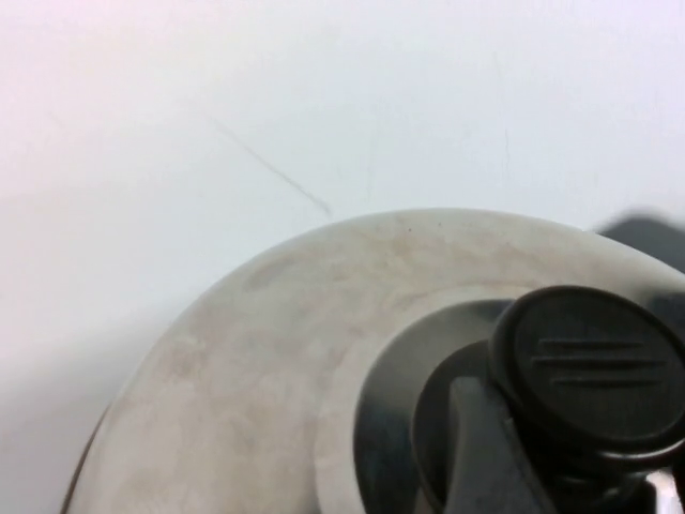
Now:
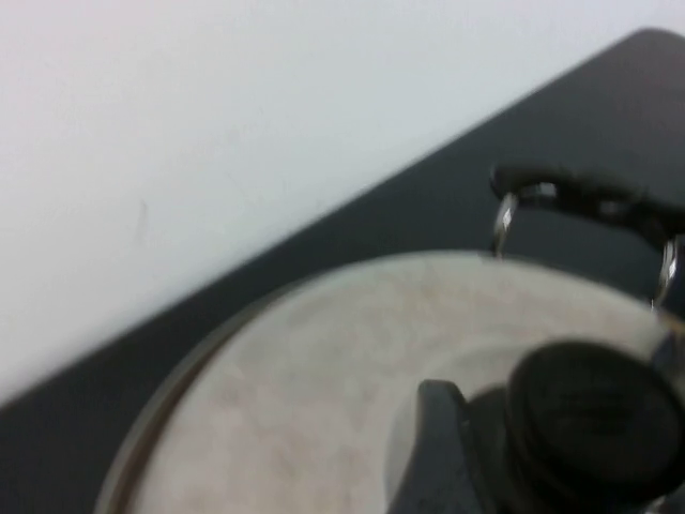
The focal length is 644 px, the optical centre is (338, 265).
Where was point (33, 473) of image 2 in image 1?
out of view
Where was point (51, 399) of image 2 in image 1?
out of view
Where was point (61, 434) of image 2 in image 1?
out of view
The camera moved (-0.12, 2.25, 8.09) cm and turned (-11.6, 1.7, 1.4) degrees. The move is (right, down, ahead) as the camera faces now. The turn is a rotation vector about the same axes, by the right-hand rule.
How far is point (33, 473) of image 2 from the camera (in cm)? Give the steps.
Same point in image 1: out of view, so can't triangulate
Estimated depth ≈ 34.9 cm
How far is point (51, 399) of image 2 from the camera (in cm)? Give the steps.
Same point in image 1: out of view, so can't triangulate
Estimated depth ≈ 38.3 cm
